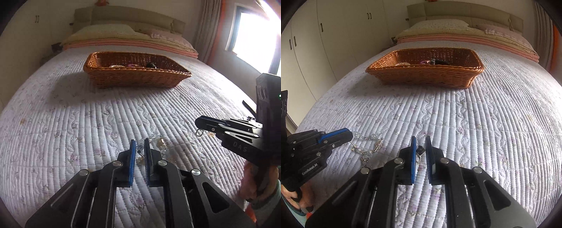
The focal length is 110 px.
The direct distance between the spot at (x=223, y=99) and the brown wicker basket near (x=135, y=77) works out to 38.3 centimeters.
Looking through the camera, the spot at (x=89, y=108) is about 19.4 centimeters away.
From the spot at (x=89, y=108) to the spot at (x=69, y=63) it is 37.0 centimeters.
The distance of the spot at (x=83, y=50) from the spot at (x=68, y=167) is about 87.0 centimeters.
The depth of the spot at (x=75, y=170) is 10.7 centimeters.
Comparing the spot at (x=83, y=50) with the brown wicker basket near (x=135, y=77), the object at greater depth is the spot at (x=83, y=50).
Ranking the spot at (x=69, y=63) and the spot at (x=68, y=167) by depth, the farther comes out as the spot at (x=69, y=63).
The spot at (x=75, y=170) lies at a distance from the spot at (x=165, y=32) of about 154.1 centimeters.
